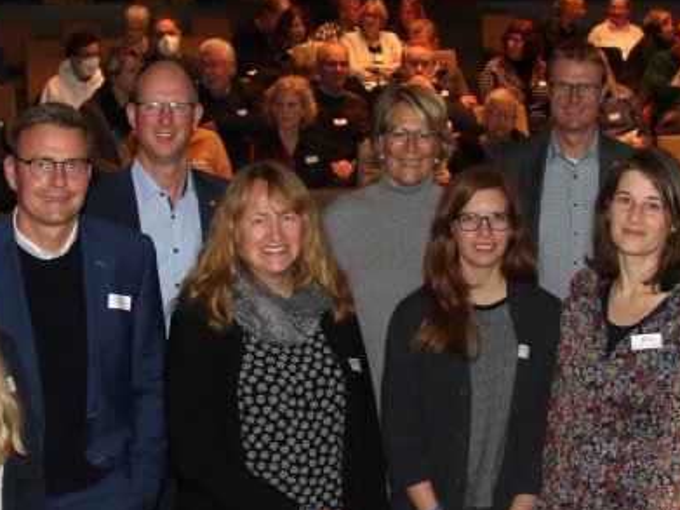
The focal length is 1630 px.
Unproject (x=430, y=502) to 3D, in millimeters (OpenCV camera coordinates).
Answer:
(208, 568, 3755)

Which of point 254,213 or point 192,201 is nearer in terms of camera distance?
point 254,213

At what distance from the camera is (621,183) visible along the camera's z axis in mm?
3597

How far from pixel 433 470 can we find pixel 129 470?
71 cm

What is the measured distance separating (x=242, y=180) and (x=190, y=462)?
636 mm

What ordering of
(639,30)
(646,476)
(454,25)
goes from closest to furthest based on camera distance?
(646,476) < (639,30) < (454,25)

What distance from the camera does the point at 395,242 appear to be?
434cm

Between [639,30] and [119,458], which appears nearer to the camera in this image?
[119,458]

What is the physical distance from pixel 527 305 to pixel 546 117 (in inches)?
270

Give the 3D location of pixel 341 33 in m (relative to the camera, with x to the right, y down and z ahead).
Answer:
(0.01, -1.71, 12.65)

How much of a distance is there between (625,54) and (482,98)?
114 inches

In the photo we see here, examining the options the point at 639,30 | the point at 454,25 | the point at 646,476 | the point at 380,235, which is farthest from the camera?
the point at 454,25

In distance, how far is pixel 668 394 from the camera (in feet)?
11.3

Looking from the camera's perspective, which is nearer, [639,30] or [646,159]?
[646,159]

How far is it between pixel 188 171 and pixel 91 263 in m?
0.77

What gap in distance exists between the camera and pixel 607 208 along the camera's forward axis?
362cm

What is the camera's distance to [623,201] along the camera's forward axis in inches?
141

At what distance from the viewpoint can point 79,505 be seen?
12.0 ft

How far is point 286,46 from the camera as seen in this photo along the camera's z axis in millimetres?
12670

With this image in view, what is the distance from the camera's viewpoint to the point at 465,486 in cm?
378

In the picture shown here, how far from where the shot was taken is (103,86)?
9273 millimetres

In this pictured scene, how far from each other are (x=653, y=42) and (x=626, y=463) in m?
10.8

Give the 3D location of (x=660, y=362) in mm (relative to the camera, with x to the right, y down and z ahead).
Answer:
(672, 227, 3446)
